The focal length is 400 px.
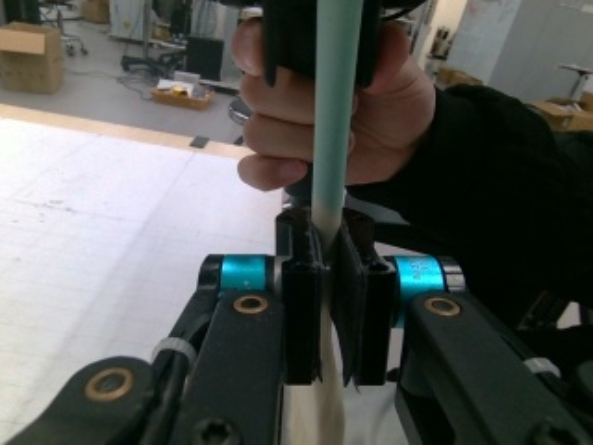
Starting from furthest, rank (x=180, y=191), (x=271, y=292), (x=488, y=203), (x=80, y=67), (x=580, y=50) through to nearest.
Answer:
(x=580, y=50)
(x=80, y=67)
(x=180, y=191)
(x=488, y=203)
(x=271, y=292)

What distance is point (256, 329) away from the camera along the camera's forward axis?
0.212 feet

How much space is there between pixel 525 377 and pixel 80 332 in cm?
25.1

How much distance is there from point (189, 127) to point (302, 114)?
2558 millimetres

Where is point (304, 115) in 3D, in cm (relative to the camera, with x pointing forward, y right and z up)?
(16.8, 0.3, 4.5)

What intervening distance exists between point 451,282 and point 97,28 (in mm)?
5239

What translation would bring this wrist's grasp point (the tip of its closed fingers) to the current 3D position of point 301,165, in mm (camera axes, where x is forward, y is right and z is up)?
(73, -4, 32)

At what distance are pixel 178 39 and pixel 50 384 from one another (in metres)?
4.260

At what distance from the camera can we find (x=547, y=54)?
3.638 m

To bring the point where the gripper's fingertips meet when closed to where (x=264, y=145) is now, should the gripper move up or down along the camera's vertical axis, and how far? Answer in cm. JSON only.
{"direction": "up", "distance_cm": 4.1}

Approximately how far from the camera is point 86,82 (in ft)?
9.865

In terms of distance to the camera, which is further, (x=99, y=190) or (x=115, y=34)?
(x=115, y=34)

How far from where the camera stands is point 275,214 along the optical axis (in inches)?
16.70

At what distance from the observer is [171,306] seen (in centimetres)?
27.7

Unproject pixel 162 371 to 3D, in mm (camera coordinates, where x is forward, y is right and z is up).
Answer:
(60, -20, -23)

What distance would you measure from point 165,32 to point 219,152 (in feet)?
13.362

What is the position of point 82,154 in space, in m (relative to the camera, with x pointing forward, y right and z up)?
(0.454, -0.249, 0.079)

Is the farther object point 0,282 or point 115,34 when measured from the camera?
point 115,34

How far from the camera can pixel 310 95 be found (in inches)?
6.45

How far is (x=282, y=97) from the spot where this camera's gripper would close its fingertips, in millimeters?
78

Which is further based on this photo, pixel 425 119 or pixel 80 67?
pixel 80 67

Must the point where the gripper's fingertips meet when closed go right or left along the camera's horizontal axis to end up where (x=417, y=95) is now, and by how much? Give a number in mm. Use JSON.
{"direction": "right", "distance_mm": 51}

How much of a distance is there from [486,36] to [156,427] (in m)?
4.361

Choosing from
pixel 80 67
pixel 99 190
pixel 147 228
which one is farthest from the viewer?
pixel 80 67

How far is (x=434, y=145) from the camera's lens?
0.223 meters

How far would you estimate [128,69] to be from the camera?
3.601m

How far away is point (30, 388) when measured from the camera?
8.02 inches
